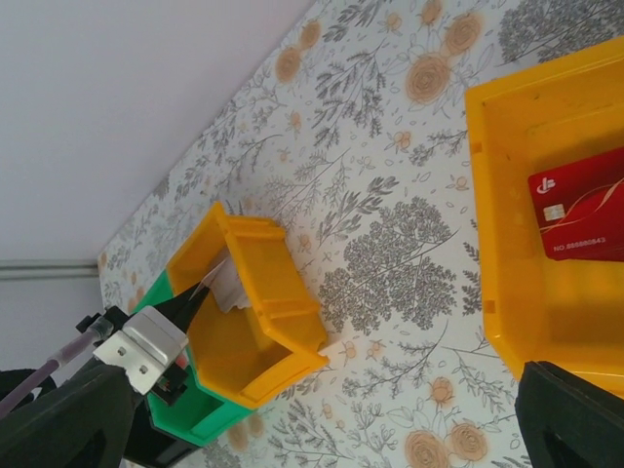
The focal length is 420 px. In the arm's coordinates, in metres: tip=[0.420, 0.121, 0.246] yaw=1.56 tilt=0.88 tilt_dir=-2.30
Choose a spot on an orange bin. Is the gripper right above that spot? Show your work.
Orange bin: at (255, 343)
Where the gripper would land: (582, 314)
Offset right in the image ≈ -0.321 m
Offset up in the image ≈ -0.049 m
Image right, in the arm's axes = (cos(yaw), sin(yaw)) = (cos(1.56), sin(1.56)) = (0.011, 1.000)
Image up, in the arm's axes = (-sin(yaw), cos(yaw)) = (-1.000, 0.011)
Move = offset right × image right + offset up × image up = -0.321 × (0.011, 1.000) + (-0.049) × (-1.000, 0.011) = (0.045, -0.322) m
Target = tip + move = (0.420, 0.121) + (0.045, -0.322) = (0.465, -0.201) m
Length of the move = √(0.045² + (-0.322)²) = 0.325 m
Lined up (within 0.02 m)? 0.325 ≥ 0.02, so no
